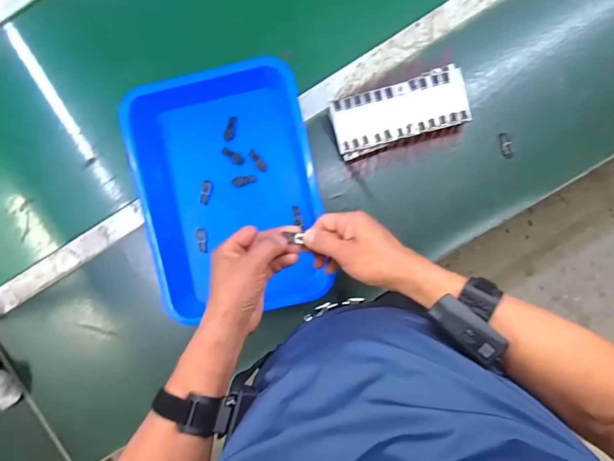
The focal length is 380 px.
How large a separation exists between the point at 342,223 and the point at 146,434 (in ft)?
0.932

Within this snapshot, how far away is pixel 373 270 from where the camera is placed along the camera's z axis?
40.6 centimetres

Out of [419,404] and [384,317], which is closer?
[419,404]

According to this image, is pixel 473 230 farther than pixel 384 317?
Yes

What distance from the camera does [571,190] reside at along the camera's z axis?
1.317m

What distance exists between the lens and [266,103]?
1.948 feet

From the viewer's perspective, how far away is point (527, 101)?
585 mm

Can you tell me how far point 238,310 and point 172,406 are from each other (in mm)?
106

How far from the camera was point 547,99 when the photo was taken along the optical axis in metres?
0.585

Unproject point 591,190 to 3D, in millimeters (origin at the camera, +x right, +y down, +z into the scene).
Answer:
(1008, -138, 1307)

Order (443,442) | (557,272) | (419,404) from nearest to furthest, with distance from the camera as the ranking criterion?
(443,442)
(419,404)
(557,272)

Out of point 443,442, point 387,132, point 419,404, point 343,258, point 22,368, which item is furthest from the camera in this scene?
point 22,368

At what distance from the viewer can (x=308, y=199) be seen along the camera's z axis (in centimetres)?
58.7

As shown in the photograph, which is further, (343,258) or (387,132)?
(387,132)

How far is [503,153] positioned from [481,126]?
0.055m

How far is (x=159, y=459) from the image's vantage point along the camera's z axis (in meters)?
0.322

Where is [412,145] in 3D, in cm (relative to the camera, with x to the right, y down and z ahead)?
(16.2, -12.9, 58.0)

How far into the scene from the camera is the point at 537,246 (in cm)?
128.0

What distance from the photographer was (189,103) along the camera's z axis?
608 millimetres

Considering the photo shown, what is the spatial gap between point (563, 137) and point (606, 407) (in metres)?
0.437

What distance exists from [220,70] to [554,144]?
522 millimetres

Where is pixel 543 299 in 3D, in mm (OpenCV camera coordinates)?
(837, 247, 1286)

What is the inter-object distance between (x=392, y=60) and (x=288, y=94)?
0.176 meters
